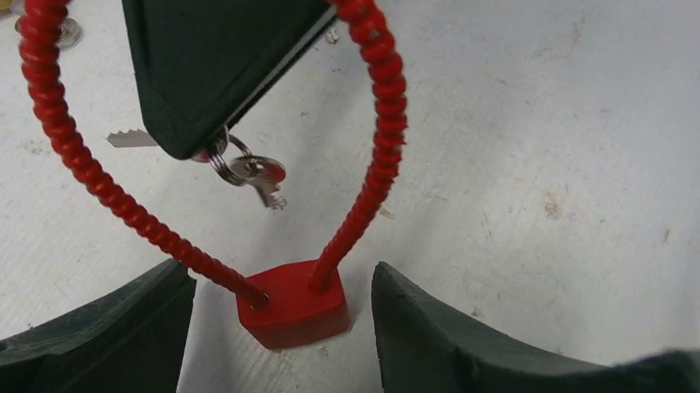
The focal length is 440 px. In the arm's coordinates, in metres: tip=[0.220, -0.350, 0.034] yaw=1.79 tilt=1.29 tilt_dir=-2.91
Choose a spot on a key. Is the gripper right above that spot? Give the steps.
Key: at (261, 170)
Spot straight below the gripper: (277, 269)
Error right in the image ≈ 0.000 m
Error up in the image ≈ 0.010 m
Image right, in the arm's axes = (cos(yaw), sin(yaw)) = (cos(1.79), sin(1.79)) = (-0.217, 0.976)
Image up, in the arm's axes = (-sin(yaw), cos(yaw)) = (-0.976, -0.217)
Move = error right × image right + error up × image up = 0.000 × (-0.217, 0.976) + 0.010 × (-0.976, -0.217) = (-0.010, -0.002) m
Target = tip + move = (0.220, -0.350) + (-0.010, -0.002) = (0.210, -0.352) m
Distance to move = √((-0.010)² + (-0.002)²) = 0.010 m
Lined up (within 0.02 m)? 0.010 < 0.02, so yes
